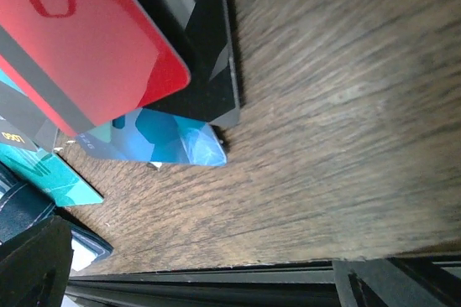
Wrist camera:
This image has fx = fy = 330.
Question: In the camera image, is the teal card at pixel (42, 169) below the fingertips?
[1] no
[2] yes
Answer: 1

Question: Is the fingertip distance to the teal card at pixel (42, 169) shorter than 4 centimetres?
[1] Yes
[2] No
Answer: 2

